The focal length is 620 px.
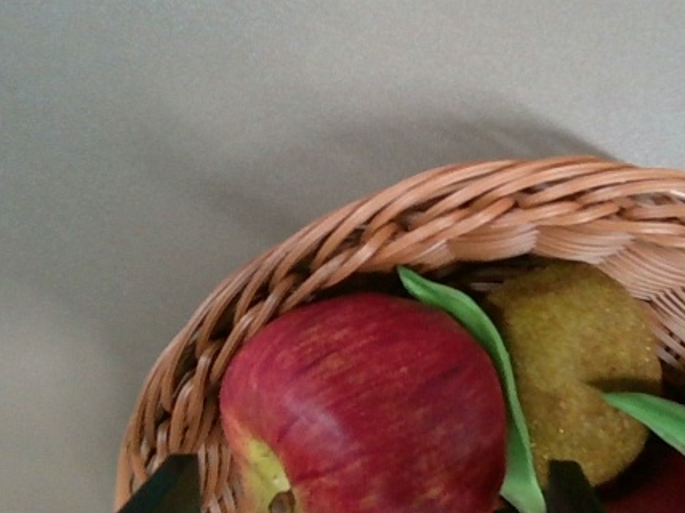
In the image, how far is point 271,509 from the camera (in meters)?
0.142

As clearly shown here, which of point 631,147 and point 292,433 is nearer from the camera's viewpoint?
point 292,433

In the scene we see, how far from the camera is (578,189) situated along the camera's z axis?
0.143m

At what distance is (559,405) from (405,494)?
60 mm

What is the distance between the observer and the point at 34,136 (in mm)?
224

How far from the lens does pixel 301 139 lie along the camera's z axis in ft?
0.697

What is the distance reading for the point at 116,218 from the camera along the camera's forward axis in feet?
0.748

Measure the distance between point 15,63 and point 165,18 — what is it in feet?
0.176

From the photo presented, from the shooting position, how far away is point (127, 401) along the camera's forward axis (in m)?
0.246

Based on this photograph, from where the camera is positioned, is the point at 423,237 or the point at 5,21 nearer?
the point at 423,237

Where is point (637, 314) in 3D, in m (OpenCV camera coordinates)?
(0.084, 0.016, 0.167)

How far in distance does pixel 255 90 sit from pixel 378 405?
122 millimetres

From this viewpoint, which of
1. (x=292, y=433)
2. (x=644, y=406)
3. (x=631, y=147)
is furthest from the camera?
(x=631, y=147)

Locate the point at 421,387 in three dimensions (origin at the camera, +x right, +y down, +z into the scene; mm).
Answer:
(18, 29, 135)

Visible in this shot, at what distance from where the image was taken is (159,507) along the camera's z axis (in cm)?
13.3

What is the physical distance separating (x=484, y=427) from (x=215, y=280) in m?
0.122

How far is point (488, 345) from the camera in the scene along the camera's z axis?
0.156 metres
